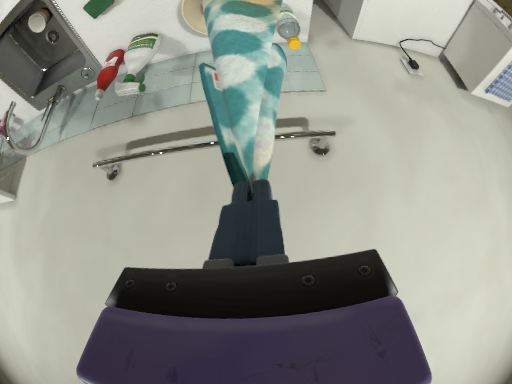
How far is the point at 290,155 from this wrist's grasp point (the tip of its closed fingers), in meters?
0.371

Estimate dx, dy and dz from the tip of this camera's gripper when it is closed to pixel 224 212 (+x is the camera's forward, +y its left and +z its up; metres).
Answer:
(-0.039, 0.016, -0.007)

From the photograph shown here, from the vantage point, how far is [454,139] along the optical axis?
19.57 inches

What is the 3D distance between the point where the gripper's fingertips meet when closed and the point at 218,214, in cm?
33.3

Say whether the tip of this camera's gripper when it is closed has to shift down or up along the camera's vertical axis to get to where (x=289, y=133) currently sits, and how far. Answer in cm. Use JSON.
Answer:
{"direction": "up", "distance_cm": 12.7}

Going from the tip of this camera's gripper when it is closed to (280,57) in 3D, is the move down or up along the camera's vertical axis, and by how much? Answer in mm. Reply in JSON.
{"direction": "up", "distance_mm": 170}

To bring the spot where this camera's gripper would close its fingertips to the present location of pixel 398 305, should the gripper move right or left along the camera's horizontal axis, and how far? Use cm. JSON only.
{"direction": "right", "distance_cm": 3.9}

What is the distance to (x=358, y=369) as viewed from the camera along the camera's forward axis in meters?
0.031

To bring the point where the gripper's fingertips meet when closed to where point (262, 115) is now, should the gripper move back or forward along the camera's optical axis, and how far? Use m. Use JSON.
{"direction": "forward", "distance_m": 0.033}

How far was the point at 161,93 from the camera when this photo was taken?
23.00 inches

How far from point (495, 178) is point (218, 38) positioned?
1008 mm

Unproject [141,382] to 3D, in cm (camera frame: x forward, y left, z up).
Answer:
(3.2, 2.8, -4.6)

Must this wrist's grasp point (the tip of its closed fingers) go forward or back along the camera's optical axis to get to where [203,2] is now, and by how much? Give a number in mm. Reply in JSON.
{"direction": "forward", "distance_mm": 73}

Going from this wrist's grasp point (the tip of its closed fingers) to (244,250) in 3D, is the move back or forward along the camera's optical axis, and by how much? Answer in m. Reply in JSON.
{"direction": "back", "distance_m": 0.065}

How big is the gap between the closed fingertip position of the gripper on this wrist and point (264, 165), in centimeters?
3.3

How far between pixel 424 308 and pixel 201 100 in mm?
840

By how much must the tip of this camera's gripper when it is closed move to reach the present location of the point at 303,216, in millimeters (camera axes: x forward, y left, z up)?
(308, -106, -50)

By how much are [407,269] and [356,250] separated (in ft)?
0.518

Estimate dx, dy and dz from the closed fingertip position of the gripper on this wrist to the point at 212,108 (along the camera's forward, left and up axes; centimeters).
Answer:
(2.7, 3.8, 8.0)

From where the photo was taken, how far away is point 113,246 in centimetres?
46.2
